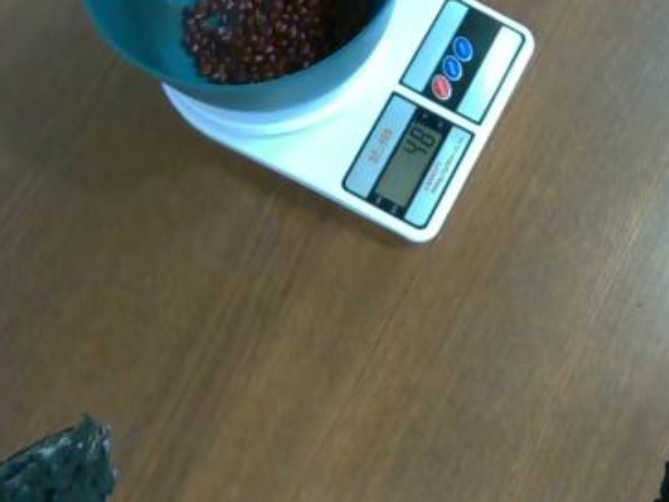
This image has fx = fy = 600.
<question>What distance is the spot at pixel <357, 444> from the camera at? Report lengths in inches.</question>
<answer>13.3</answer>
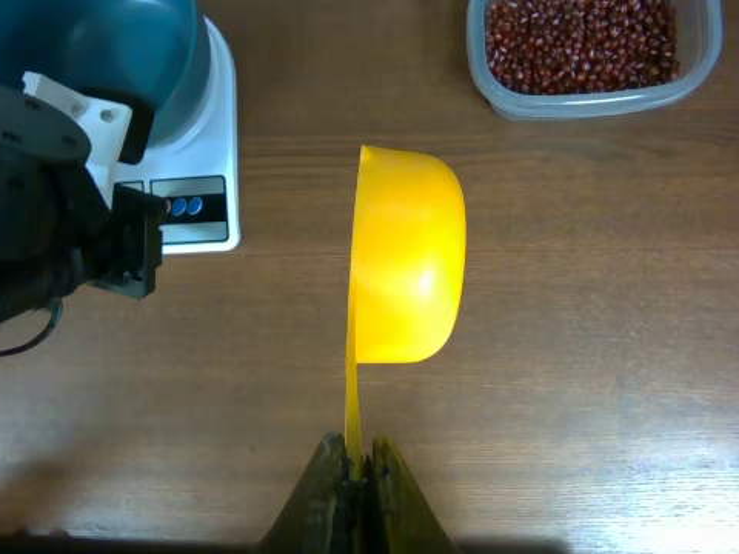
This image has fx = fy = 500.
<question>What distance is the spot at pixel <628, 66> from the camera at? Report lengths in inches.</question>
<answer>14.3</answer>
